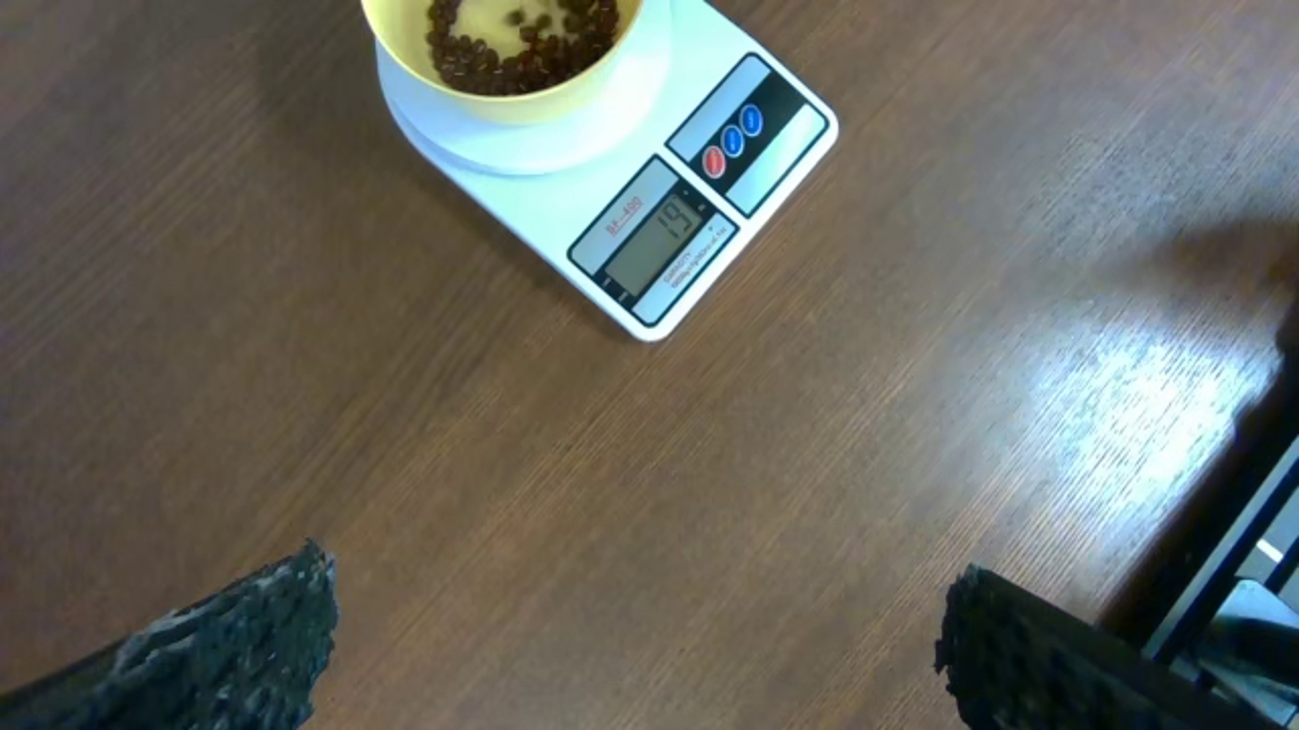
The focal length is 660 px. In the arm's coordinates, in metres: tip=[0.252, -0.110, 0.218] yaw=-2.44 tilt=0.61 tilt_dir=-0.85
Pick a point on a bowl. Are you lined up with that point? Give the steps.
Bowl: at (506, 102)
Spot straight below the gripper: (655, 506)
Error right in the picture ≈ -0.059 m
Error up in the picture ≈ 0.163 m
Picture right, in the arm's axes = (cos(yaw), sin(yaw)) = (cos(-2.44), sin(-2.44)) = (-0.764, -0.645)
Picture up, in the arm's axes = (-sin(yaw), cos(yaw)) = (0.645, -0.764)
Move = error right × picture right + error up × picture up = -0.059 × (-0.764, -0.645) + 0.163 × (0.645, -0.764) = (0.150, -0.086) m
New position = tip + move = (0.252, -0.110) + (0.150, -0.086) = (0.402, -0.196) m
Distance to move = √(0.150² + (-0.086)²) = 0.173 m
Lined up (within 0.02 m)? 0.173 ≥ 0.02, so no
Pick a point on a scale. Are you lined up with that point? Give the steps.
Scale: at (670, 224)
Spot straight below the gripper: (655, 506)
Error right in the picture ≈ 0.008 m
Error up in the picture ≈ 0.136 m
Picture right, in the arm's axes = (cos(yaw), sin(yaw)) = (cos(-2.44), sin(-2.44)) = (-0.764, -0.645)
Picture up, in the arm's axes = (-sin(yaw), cos(yaw)) = (0.645, -0.764)
Move = error right × picture right + error up × picture up = 0.008 × (-0.764, -0.645) + 0.136 × (0.645, -0.764) = (0.082, -0.109) m
New position = tip + move = (0.252, -0.110) + (0.082, -0.109) = (0.334, -0.219) m
Distance to move = √(0.082² + (-0.109)²) = 0.136 m
Lined up (within 0.02 m)? 0.136 ≥ 0.02, so no
